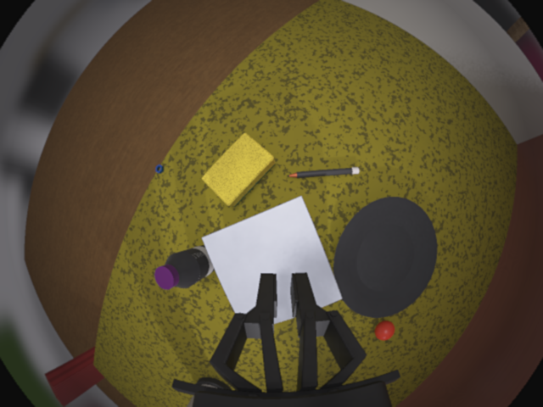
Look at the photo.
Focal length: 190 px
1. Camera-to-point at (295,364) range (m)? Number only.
0.292
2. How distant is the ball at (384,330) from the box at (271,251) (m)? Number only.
0.263
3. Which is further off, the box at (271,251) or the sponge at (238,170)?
sponge
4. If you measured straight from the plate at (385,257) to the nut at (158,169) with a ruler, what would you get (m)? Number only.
0.463
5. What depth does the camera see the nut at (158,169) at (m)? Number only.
0.344
